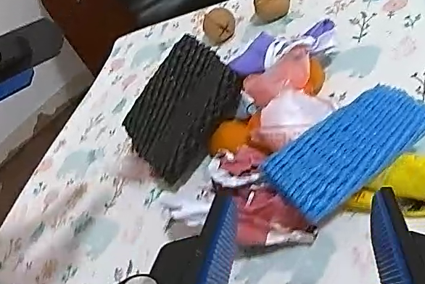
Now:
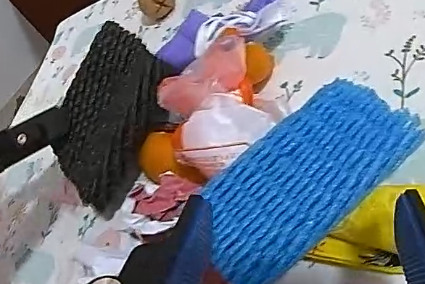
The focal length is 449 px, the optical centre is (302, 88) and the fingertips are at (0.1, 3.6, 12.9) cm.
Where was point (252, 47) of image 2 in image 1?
[313, 61]
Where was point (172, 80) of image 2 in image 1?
[254, 77]
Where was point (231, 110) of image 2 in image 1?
[300, 101]
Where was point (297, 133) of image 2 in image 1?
[350, 115]
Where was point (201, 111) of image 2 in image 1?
[277, 100]
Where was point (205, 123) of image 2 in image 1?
[279, 109]
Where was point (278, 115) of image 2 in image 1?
[333, 107]
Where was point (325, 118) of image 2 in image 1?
[367, 110]
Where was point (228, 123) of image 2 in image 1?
[297, 110]
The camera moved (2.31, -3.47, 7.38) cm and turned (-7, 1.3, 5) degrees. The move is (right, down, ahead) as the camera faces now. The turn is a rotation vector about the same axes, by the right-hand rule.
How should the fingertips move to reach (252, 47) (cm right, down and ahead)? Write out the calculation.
Same point in image 1: (313, 61)
Lens distortion: small
Corrected for the turn = (313, 61) rotated by (7, -1.3, -5) degrees = (298, 5)
Disparity in x = 298 - 252 = 46 px
Pixels from centre = 298 - 302 = -4 px
Depth = (focal length * move right - pixels from centre * move ahead) / disparity = (449 * 2.31 - (-4) * 7.38) / 46 = (1037.19 - (-29.52)) / 46 = 1066.71 / 46 = 23.2 cm
Right of the camera = (x - centre x) * depth / focal length = (252 - 302) * 23.2 / 449 = -2.6 cm
Down from the camera = (y - centre y) * depth / focal length = (47 - 88) * 23.2 / 449 = -2.1 cm
Offset = (right, down, depth) - fingertips = (-2.6, -2.1, 23.2) - (0.1, 3.6, 12.9) = (-2.7, -5.7, 10.3) cm
Between the fingers? no
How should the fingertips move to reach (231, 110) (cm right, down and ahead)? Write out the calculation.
Same point in image 1: (300, 101)
Lens distortion: small
Corrected for the turn = (300, 101) rotated by (7, -1.3, -5) degrees = (289, 47)
Disparity in y = 47 - 110 = -63 px
Pixels from centre = 47 - 88 = -41 px
Depth = (focal length * move down - pixels from centre * move ahead) / disparity = (449 * (-3.47) - (-41) * 7.38) / (-63) = (-1558.03 - (-302.58)) / (-63) = -1255.45 / (-63) = 19.9 cm
Right of the camera = (x - centre x) * depth / focal length = (231 - 302) * 19.9 / 449 = -3.1 cm
Down from the camera = (y - centre y) * depth / focal length = (110 - 88) * 19.9 / 449 = 1.0 cm
Offset = (right, down, depth) - fingertips = (-3.1, 1.0, 19.9) - (0.1, 3.6, 12.9) = (-3.2, -2.6, 7.0) cm
Between the fingers? no
